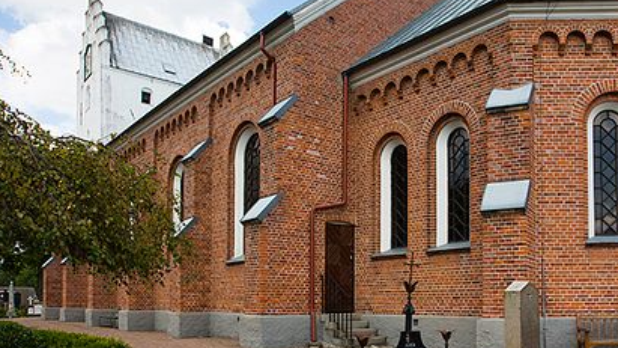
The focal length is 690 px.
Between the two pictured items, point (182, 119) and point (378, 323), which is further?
point (182, 119)

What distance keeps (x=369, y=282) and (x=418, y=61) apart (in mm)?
5154

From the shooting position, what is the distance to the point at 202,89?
21.5 meters

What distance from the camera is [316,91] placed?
16.8 metres

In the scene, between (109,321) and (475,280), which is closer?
(475,280)

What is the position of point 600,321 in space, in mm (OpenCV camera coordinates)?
(5239, 2651, 12000)

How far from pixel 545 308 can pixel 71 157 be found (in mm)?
9203

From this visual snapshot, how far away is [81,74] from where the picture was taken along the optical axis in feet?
135

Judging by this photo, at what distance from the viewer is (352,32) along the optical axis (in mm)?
17675

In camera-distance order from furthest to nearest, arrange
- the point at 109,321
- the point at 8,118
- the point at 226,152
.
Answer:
the point at 109,321 > the point at 226,152 > the point at 8,118

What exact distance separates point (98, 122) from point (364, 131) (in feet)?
80.3

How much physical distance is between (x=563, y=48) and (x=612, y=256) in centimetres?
402

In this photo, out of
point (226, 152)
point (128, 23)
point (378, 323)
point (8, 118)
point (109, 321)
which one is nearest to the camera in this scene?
point (8, 118)

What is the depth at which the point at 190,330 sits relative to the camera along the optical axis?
1957 cm

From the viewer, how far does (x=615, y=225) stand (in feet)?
41.3

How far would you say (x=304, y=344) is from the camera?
52.4ft

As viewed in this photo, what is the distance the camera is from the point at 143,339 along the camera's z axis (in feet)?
63.3

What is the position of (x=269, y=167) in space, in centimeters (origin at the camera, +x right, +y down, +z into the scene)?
(-89, -14, 1641)

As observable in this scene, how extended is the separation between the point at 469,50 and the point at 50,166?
10071 mm

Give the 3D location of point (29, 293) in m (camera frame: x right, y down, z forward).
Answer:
(-20.83, 8.92, 54.62)

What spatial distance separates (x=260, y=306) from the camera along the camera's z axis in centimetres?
1561

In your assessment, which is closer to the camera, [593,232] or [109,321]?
[593,232]

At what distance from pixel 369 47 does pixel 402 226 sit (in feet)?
16.9
